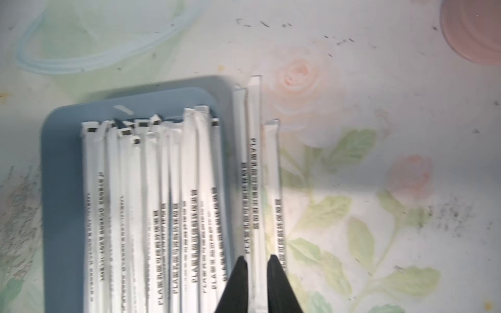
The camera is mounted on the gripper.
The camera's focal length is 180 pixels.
[INFO] the tray at x=61, y=163 offset from the fingertips along pointing direction (millimetres): 107
[INFO] the tray at x=61, y=163 side relative to gripper (left/right): left
